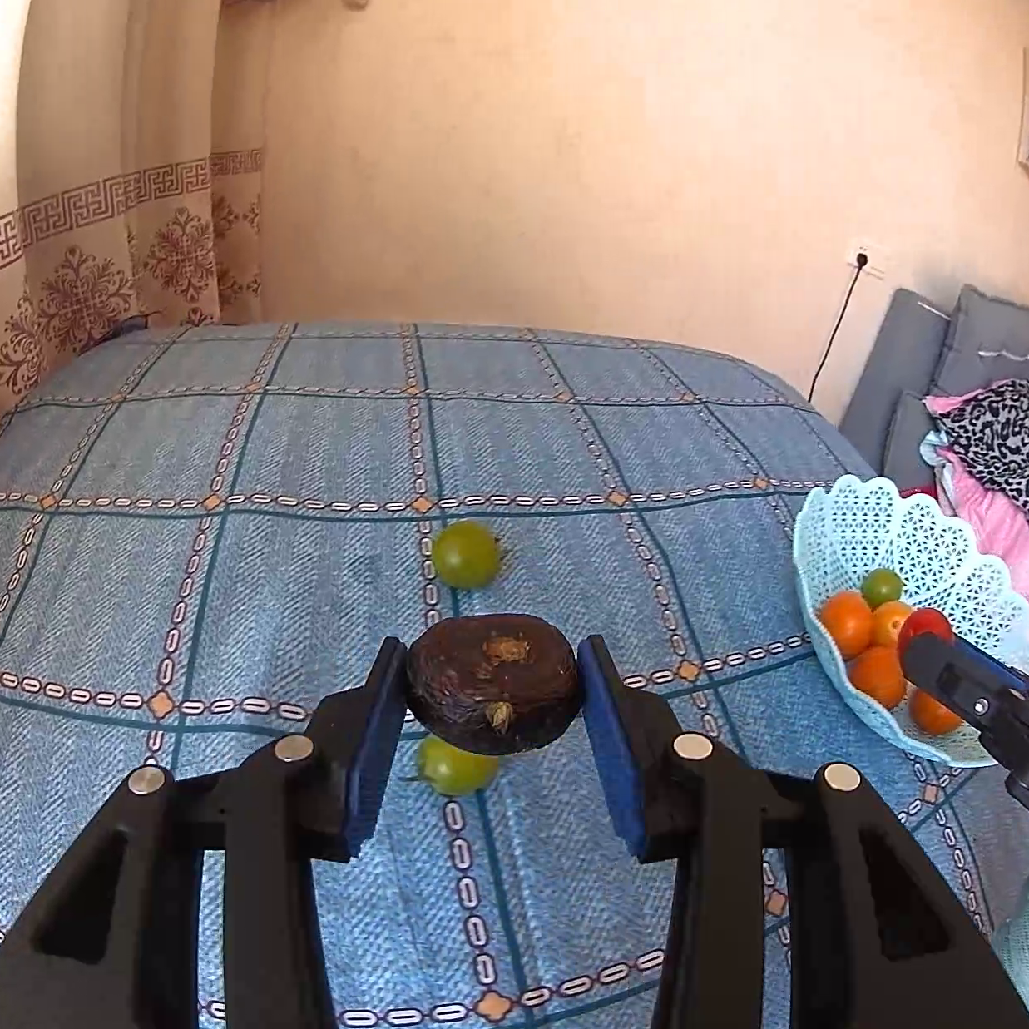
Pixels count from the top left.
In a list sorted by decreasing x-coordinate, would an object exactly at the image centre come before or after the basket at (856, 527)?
after

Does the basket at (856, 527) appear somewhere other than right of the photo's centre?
no

